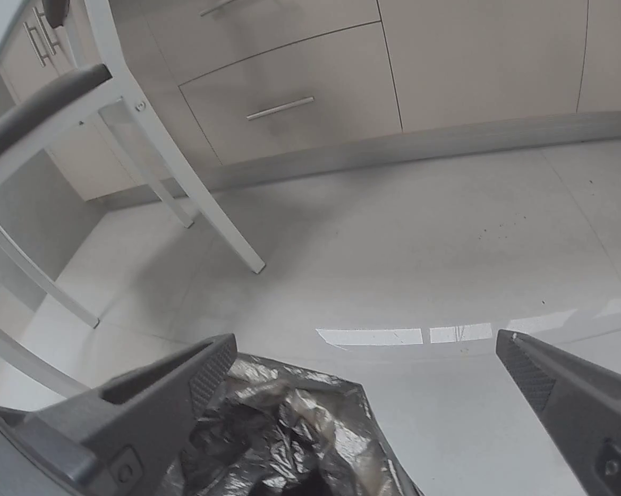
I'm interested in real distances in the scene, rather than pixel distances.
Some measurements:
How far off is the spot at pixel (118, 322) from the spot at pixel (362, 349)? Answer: Around 58.8 centimeters, point to point.
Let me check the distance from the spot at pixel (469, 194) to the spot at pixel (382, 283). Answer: 25.8 centimeters or so.
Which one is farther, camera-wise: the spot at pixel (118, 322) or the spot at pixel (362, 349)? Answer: The spot at pixel (118, 322) is deeper.
